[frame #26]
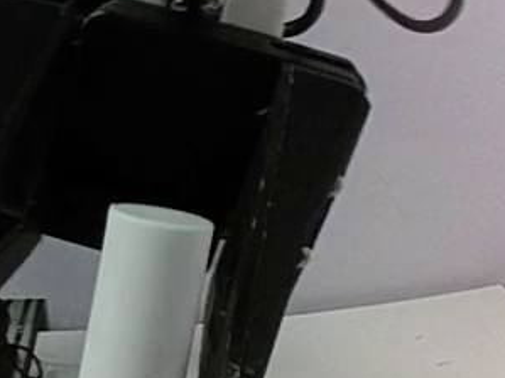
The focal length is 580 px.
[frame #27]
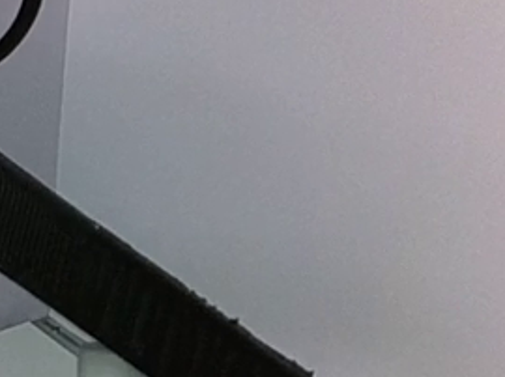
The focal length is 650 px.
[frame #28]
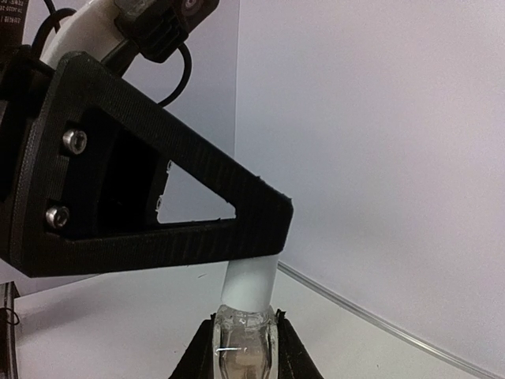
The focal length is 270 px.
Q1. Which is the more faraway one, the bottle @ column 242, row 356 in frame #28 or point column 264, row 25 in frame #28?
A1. point column 264, row 25 in frame #28

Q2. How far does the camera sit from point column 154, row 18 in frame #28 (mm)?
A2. 98 mm

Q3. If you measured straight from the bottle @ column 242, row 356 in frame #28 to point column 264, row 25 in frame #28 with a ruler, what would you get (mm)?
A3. 811 mm

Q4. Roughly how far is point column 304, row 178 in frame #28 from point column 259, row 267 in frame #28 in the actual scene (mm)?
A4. 626 mm

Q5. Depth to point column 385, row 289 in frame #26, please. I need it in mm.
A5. 870 mm

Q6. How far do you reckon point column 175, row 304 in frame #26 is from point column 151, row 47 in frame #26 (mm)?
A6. 75 mm

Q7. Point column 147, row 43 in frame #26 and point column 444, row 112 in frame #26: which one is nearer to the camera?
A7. point column 147, row 43 in frame #26

